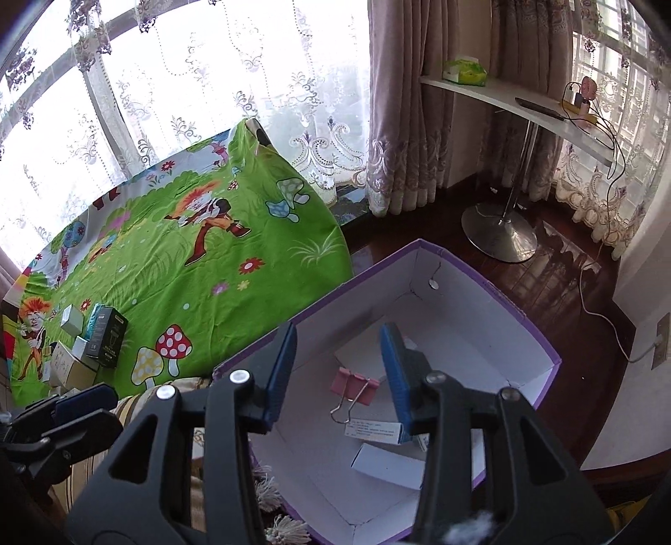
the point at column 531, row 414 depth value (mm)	51
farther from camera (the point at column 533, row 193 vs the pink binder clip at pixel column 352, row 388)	point at column 533, row 193
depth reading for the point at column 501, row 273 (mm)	1001
